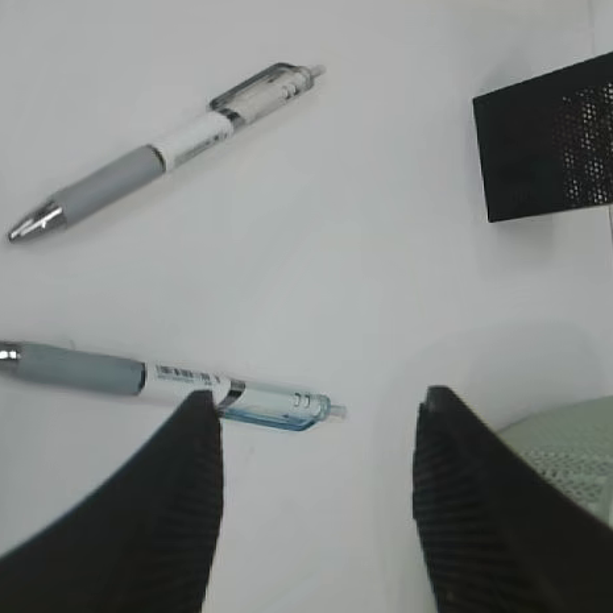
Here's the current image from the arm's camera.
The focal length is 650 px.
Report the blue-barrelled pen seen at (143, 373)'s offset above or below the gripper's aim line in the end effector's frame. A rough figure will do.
You'd move 2 inches down.
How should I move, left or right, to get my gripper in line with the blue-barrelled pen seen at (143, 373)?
It's left for the blue-barrelled pen seen at (143, 373).
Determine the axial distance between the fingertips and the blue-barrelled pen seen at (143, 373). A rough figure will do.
3 inches in the pointing direction.
